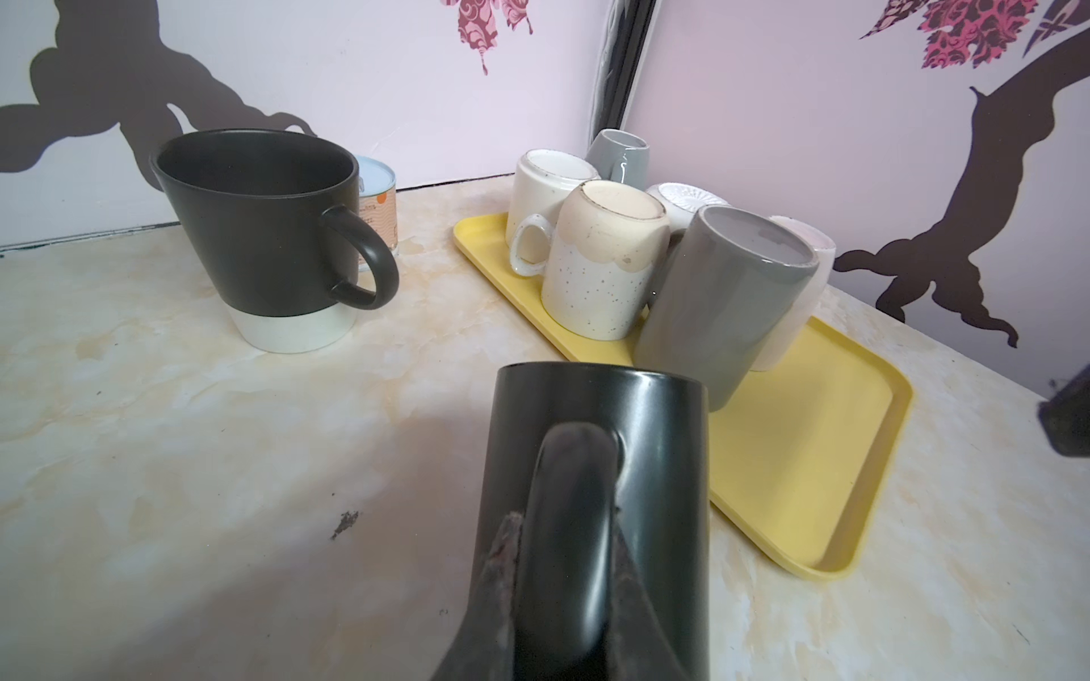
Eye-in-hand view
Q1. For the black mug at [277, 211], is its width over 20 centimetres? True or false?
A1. false

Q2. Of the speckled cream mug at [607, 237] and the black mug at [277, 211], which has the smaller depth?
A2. the black mug

